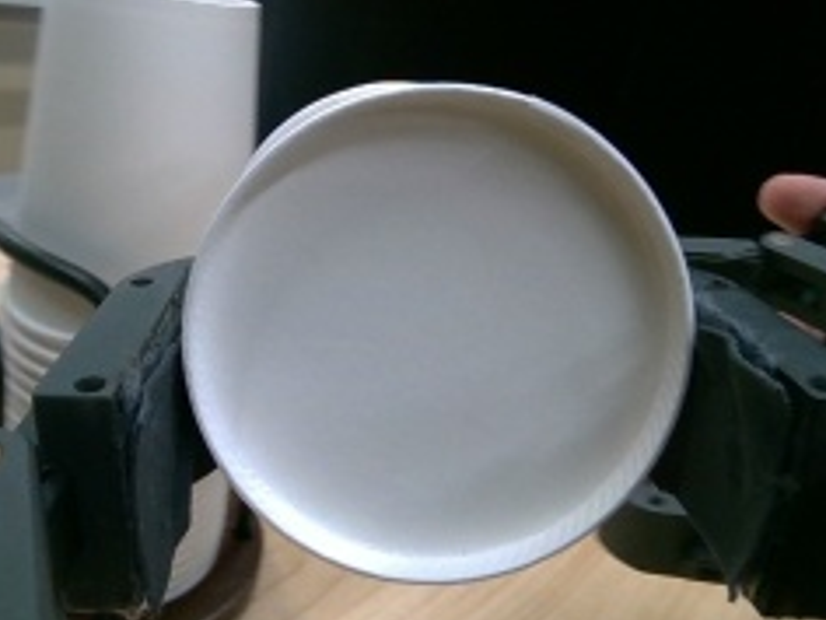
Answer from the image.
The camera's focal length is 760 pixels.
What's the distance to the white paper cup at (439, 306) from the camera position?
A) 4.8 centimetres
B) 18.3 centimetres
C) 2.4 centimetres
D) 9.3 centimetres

D)

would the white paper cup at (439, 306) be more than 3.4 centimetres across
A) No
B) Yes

B)

